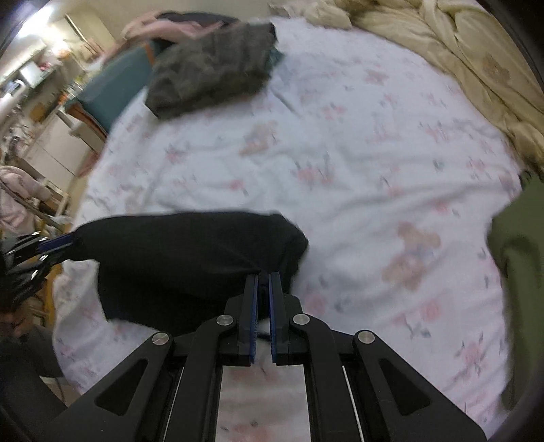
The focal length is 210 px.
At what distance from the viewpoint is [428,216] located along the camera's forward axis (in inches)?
6.31

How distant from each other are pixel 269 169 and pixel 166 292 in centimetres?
18.3

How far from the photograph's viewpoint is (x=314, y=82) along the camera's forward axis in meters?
0.313

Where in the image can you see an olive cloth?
(519, 258)

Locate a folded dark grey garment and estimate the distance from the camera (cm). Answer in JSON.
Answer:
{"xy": [215, 64], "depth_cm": 31.1}

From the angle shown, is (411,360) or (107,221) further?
(107,221)

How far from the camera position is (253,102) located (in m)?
0.341

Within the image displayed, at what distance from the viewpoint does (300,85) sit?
1.050ft

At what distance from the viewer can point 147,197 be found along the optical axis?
29.5 cm

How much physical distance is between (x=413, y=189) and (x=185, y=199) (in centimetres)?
27.6

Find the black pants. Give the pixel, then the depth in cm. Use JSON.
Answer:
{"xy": [189, 255], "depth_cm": 12.5}

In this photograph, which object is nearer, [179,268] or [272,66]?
[179,268]

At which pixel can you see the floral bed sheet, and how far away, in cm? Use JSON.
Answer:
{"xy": [357, 163], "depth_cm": 21.5}

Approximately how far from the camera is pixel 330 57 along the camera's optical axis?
0.342m

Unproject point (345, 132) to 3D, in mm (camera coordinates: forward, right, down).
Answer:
(240, 107, -123)

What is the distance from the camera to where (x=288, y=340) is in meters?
0.068

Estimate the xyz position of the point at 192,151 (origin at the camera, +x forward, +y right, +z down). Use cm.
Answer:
(31.8, -11.9, -12.3)

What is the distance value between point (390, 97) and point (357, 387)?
372 millimetres

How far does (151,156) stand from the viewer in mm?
349

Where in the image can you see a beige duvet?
(469,58)

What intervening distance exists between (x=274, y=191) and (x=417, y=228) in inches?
6.28

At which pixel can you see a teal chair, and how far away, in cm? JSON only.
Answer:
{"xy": [111, 92], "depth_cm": 42.1}
